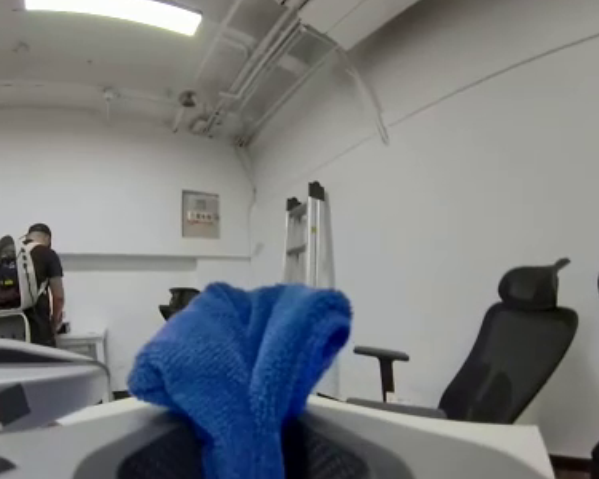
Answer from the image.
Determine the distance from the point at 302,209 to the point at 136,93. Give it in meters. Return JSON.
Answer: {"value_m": 2.10}
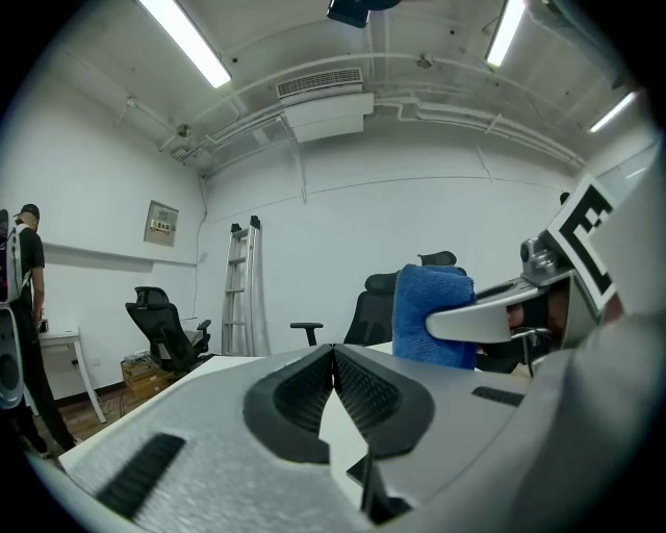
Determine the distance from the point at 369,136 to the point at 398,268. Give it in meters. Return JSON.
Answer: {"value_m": 1.91}
